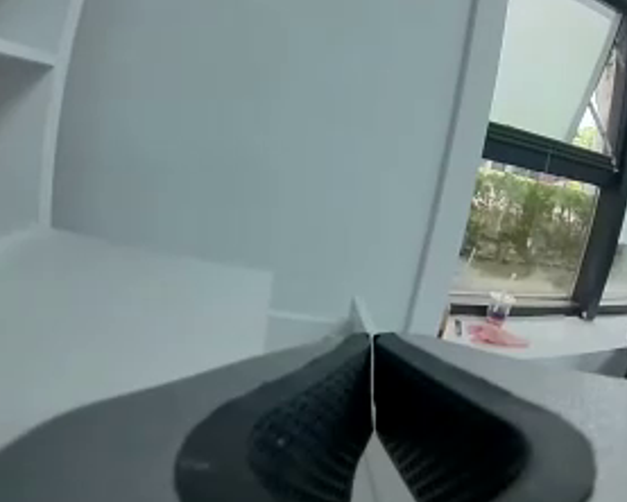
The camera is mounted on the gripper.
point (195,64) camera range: 70cm
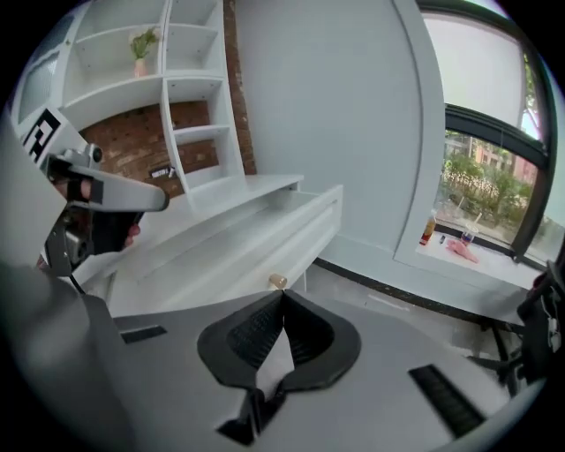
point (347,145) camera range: 55cm
